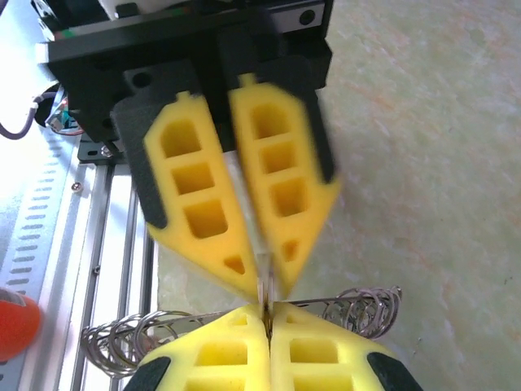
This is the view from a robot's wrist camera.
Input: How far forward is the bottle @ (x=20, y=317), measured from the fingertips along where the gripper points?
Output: 10.9 cm
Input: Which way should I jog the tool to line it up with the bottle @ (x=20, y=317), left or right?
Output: left
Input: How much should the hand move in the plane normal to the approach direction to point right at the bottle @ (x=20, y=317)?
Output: 18.6 cm to the left, then 11.2 cm down
